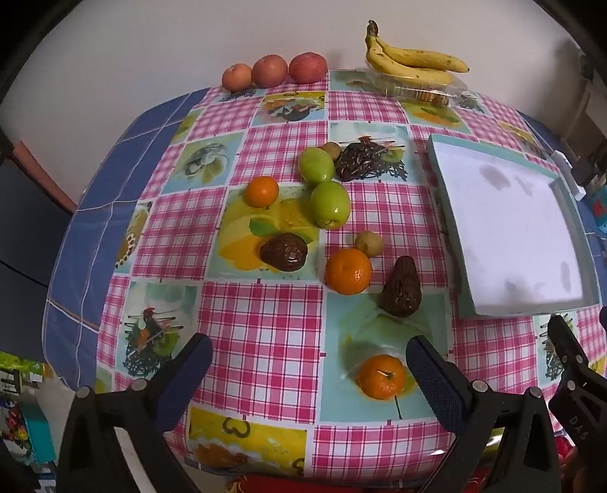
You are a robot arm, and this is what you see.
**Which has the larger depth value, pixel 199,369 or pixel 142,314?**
I think pixel 142,314.

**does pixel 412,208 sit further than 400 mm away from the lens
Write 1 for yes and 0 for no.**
0

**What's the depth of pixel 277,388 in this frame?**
Roughly 170 mm.

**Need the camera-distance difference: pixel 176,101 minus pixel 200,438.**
Around 257 mm, I think.

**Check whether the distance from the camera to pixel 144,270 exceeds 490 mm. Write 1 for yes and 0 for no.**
0

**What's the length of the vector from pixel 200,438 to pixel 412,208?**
Looks like 309 mm.

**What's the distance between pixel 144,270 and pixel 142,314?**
They're about 53 mm apart.

